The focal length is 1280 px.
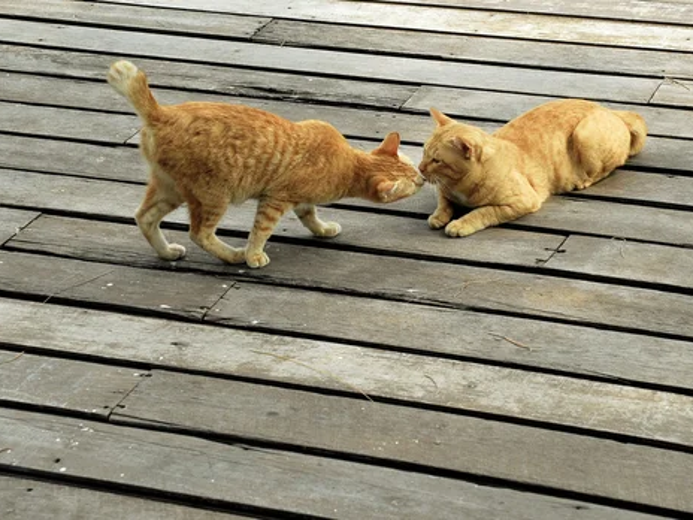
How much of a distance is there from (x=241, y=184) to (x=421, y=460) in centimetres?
103

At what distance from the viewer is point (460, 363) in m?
2.83

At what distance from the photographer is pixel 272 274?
3260mm

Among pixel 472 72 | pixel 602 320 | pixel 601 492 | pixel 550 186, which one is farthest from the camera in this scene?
pixel 472 72

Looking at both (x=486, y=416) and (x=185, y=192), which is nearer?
(x=486, y=416)

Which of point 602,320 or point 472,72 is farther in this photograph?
point 472,72

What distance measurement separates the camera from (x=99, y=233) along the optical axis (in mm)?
3457

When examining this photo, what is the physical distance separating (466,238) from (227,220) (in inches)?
26.3

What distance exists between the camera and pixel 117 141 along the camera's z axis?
4.00 meters

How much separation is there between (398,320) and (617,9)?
2370 mm

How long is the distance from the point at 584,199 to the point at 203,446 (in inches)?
61.2

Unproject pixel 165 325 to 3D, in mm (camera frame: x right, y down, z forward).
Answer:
(-427, 153, 3017)

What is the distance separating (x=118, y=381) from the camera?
9.11ft

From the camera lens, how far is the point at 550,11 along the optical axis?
4931 mm

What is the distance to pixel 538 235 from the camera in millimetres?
3446

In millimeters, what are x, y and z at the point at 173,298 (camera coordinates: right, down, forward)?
(-422, 93, 3136)

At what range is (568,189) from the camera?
12.1ft

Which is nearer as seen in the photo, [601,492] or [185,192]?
[601,492]

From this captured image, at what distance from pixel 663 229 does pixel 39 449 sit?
69.5 inches

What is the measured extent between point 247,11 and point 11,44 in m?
0.91

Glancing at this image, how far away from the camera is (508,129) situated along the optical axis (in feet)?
12.5

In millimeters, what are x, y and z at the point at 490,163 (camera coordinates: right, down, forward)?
(402, -269, 3591)

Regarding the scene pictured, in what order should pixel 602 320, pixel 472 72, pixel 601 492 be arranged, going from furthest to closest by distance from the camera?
pixel 472 72
pixel 602 320
pixel 601 492
